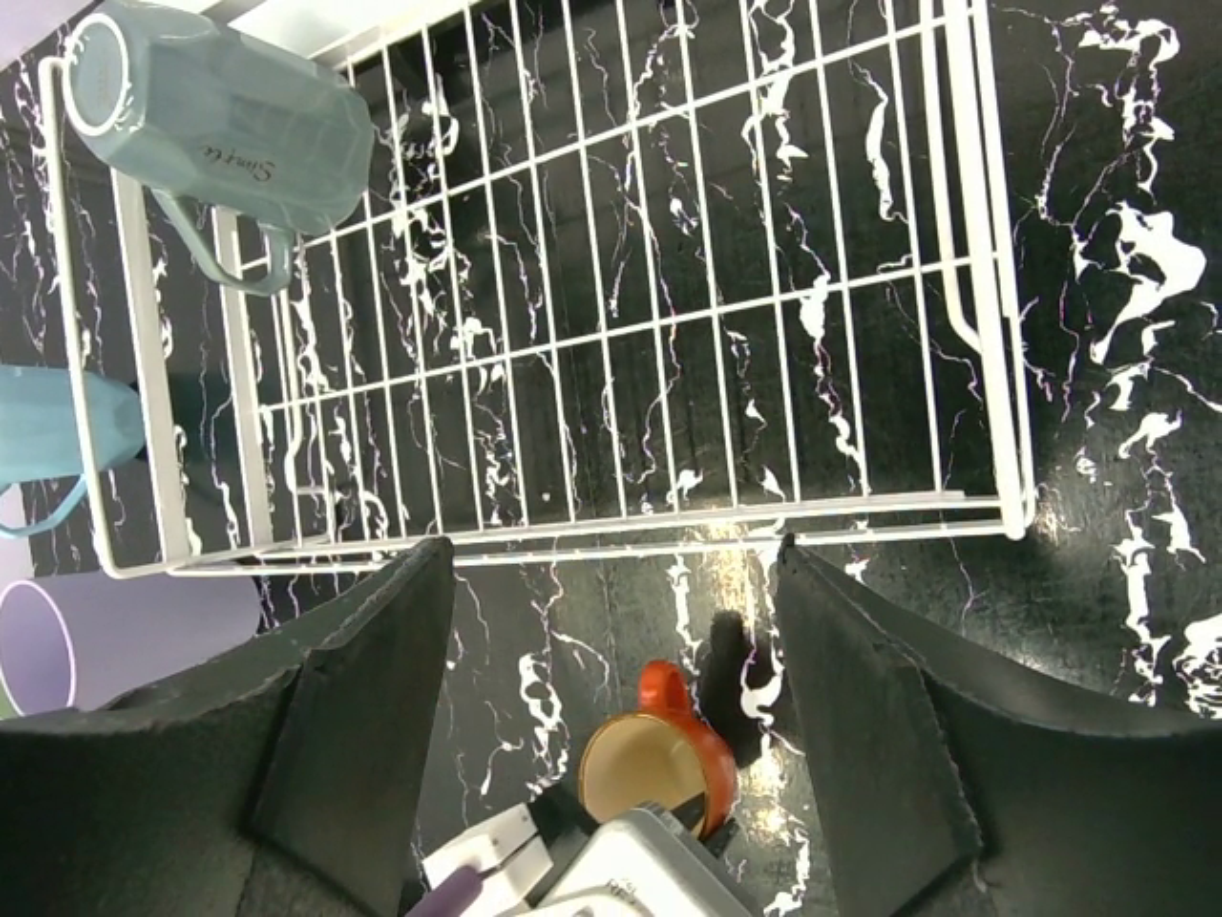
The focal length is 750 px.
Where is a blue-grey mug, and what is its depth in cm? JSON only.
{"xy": [205, 113], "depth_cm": 30.8}
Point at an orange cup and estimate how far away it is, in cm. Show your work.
Position in the image: (655, 753)
Opposite edges: (594, 735), (732, 756)
Size in the image = √((732 - 594)² + (756 - 735)²) = 140 px
Physical size ≈ 6.1 cm
Depth = focal length × physical size / size in the image = 750 × 6.1 / 140 = 32.7 cm
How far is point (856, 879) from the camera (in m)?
0.100
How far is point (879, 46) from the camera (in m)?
0.309
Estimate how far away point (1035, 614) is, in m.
0.300
